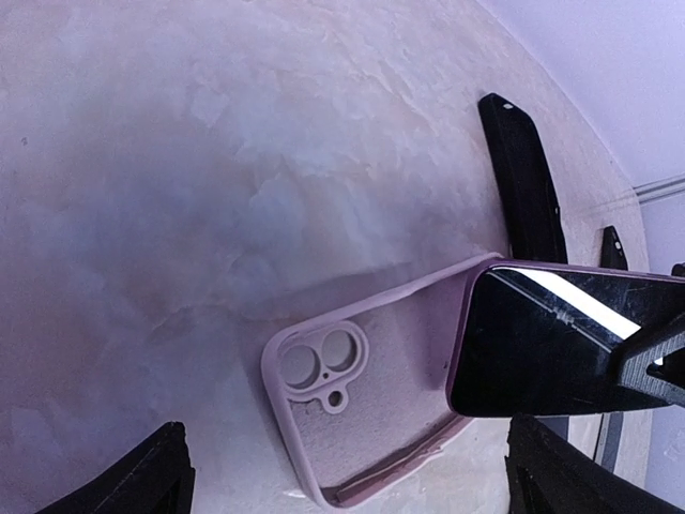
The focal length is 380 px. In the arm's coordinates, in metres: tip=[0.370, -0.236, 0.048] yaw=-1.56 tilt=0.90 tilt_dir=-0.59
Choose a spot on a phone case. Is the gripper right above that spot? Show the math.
Phone case: at (355, 375)
Going straight down, the gripper lands at: (283, 422)
Gap right in the image ≈ 0.032 m
Gap up in the image ≈ 0.016 m
Image right, in the arm's axes = (cos(yaw), sin(yaw)) = (cos(-1.56), sin(-1.56)) = (0.011, -1.000)
Image up, in the arm's axes = (-sin(yaw), cos(yaw)) = (1.000, 0.011)
Move = gap right × image right + gap up × image up = 0.032 × (0.011, -1.000) + 0.016 × (1.000, 0.011) = (0.016, -0.032) m
Goal = tip + move = (0.370, -0.236) + (0.016, -0.032) = (0.386, -0.268) m
Distance to move = √(0.016² + (-0.032)²) = 0.036 m
Lined up (within 0.02 m)? 0.036 ≥ 0.02, so no
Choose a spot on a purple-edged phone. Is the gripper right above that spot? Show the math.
Purple-edged phone: at (541, 326)
Going straight down, the gripper lands at: (283, 422)
Gap right in the image ≈ 0.084 m
Gap up in the image ≈ 0.031 m
Image right, in the arm's axes = (cos(yaw), sin(yaw)) = (cos(-1.56), sin(-1.56)) = (0.011, -1.000)
Image up, in the arm's axes = (-sin(yaw), cos(yaw)) = (1.000, 0.011)
Move = gap right × image right + gap up × image up = 0.084 × (0.011, -1.000) + 0.031 × (1.000, 0.011) = (0.032, -0.084) m
Goal = tip + move = (0.370, -0.236) + (0.032, -0.084) = (0.402, -0.320) m
Distance to move = √(0.032² + (-0.084)²) = 0.090 m
Lined up (within 0.02 m)? 0.090 ≥ 0.02, so no
